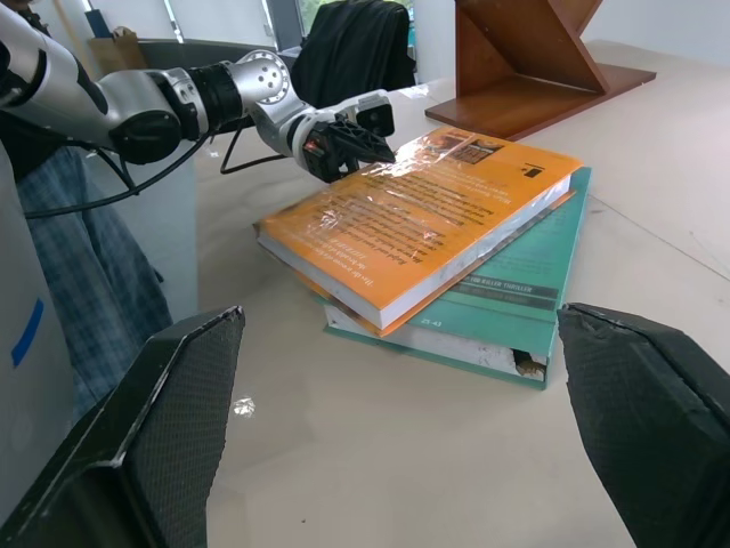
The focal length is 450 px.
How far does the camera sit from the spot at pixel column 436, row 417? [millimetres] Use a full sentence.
In camera coordinates, the spot at pixel column 436, row 417 has a depth of 261 millimetres.
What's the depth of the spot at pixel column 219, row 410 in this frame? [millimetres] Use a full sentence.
Relative to the camera, the spot at pixel column 219, row 410 sits at a depth of 83 millimetres.
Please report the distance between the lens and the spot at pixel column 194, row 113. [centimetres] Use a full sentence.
From the lens, the spot at pixel column 194, row 113 is about 43 centimetres away.
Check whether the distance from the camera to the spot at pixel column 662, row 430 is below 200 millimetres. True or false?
true
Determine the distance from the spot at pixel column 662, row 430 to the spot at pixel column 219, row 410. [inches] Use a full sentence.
Measured in 3D, the distance from the spot at pixel column 662, row 430 to the spot at pixel column 219, row 410 is 3 inches.
